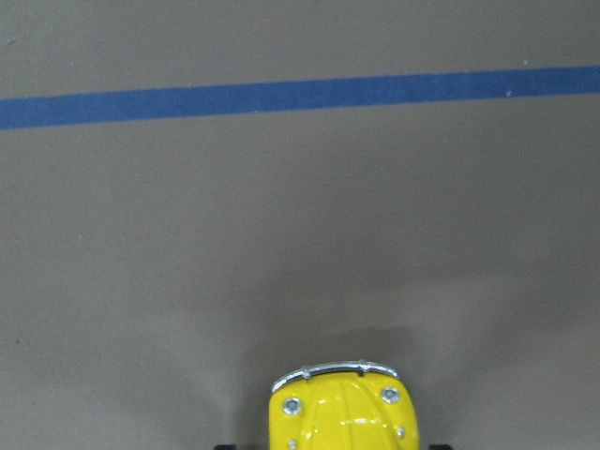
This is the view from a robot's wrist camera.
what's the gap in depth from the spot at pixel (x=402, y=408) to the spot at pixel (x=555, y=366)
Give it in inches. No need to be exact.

1 inch

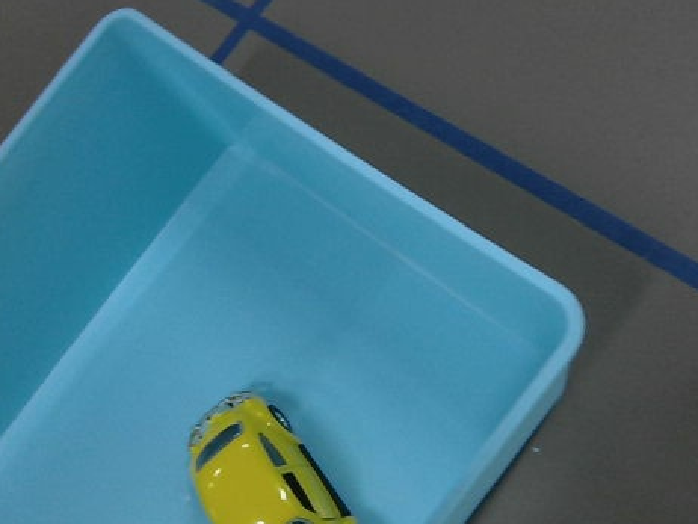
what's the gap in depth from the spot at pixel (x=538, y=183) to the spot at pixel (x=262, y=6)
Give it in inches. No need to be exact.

4 inches

